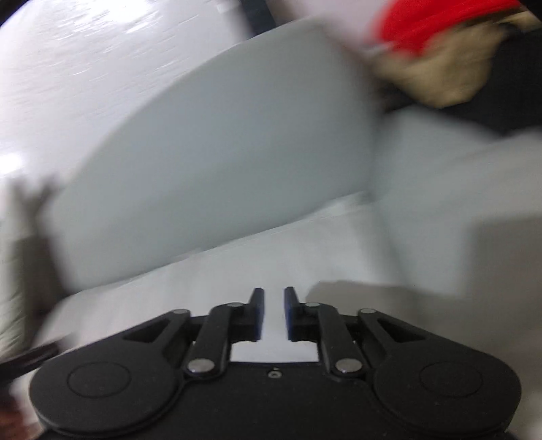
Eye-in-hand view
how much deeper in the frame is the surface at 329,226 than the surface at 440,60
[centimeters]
10.2 cm

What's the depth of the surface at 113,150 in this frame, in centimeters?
31.9 cm

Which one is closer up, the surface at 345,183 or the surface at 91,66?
the surface at 345,183

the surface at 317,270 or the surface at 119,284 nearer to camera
the surface at 317,270

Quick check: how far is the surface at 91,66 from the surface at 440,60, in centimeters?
59.1 cm

